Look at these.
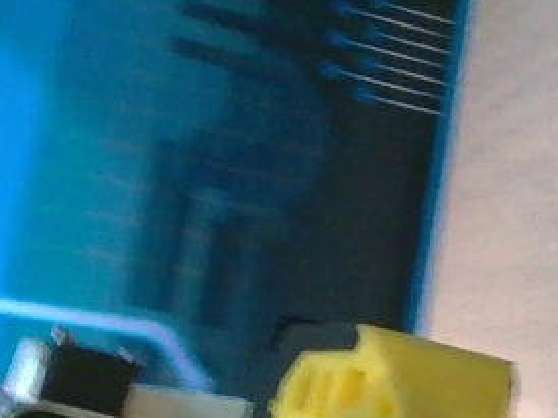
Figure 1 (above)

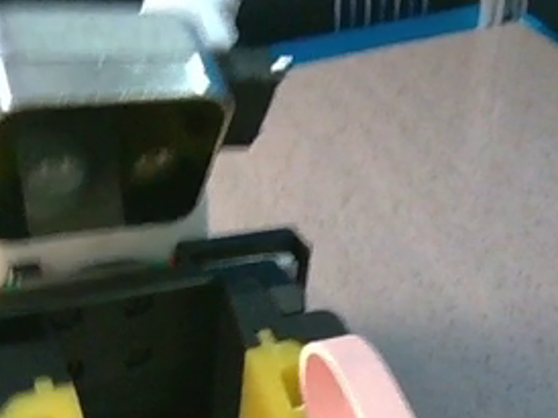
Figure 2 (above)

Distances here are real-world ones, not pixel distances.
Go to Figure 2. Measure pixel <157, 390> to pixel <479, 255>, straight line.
0.399 m
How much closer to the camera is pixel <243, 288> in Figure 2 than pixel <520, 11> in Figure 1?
0.523 m
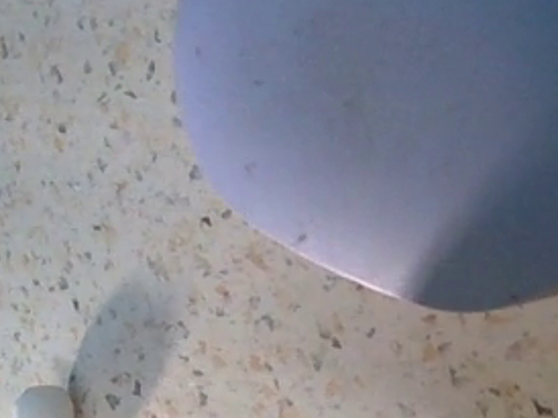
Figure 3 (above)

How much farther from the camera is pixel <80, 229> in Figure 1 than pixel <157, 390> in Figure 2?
0.617 m
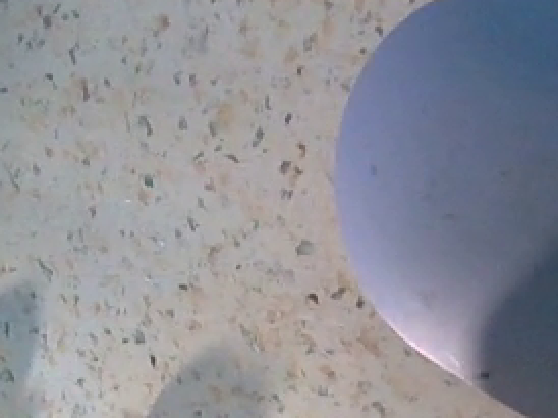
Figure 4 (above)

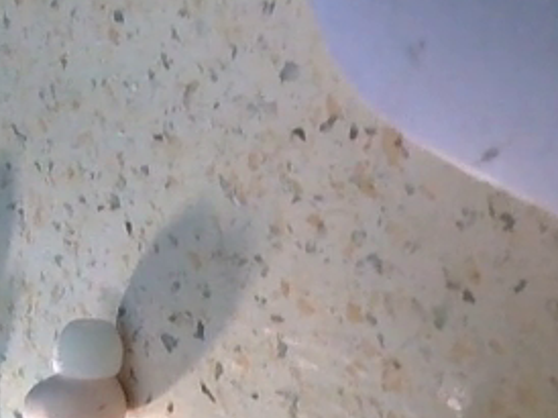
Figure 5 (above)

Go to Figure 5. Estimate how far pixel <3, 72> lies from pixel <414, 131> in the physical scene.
0.131 m
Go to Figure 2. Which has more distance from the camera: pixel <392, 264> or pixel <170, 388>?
pixel <392, 264>
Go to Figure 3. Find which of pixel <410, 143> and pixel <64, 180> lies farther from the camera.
pixel <64, 180>
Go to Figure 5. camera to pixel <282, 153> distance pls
0.111 m
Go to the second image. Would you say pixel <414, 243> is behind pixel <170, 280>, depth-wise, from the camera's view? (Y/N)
Y
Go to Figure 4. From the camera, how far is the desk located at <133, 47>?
0.159 m
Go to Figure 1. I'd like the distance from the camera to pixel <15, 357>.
0.792 m
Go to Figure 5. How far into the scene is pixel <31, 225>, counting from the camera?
0.172 m
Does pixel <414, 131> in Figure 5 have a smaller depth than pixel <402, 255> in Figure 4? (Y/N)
Y
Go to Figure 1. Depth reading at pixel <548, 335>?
0.533 m
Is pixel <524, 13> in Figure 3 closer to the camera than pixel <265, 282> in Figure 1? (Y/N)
Y
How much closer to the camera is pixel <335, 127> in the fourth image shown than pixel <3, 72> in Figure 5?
0.049 m
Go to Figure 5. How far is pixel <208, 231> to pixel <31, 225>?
0.061 m
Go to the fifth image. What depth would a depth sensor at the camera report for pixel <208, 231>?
0.125 m
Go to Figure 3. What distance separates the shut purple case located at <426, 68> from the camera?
0.069 m
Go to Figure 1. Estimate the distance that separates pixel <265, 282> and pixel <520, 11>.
0.369 m
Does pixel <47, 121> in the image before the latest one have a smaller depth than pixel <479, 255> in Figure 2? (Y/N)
Y
